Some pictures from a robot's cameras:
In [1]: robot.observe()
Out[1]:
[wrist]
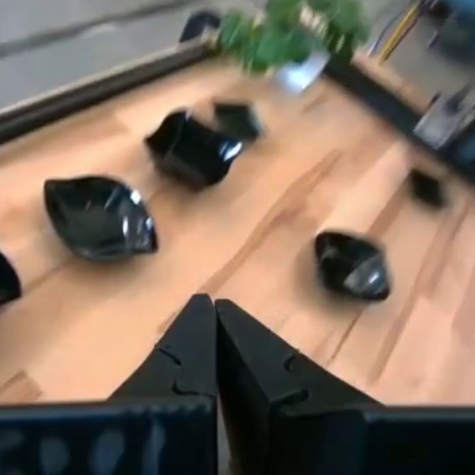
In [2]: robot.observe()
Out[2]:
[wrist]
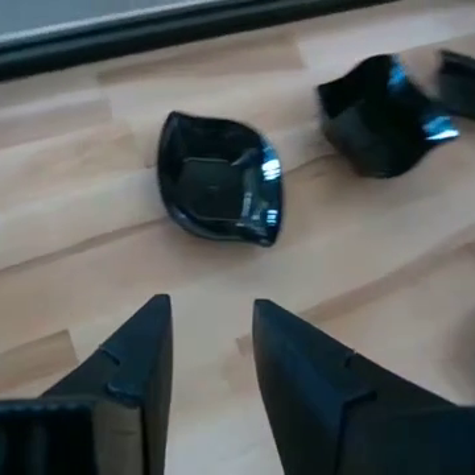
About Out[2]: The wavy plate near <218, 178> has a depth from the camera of 0.294 m.
